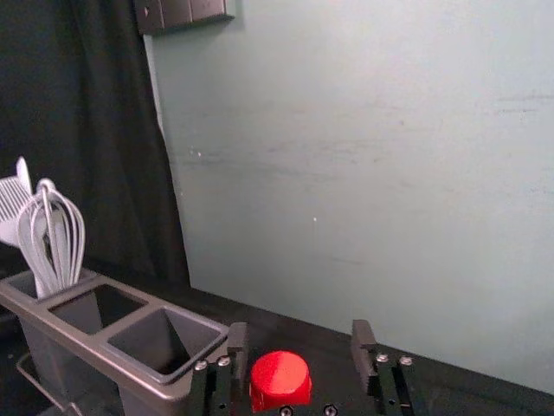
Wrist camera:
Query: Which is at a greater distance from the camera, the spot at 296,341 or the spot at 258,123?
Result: The spot at 258,123
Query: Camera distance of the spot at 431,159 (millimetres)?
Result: Approximately 616 mm
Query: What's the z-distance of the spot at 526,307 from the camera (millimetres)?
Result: Approximately 609 mm
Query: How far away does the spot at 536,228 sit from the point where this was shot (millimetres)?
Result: Approximately 565 mm
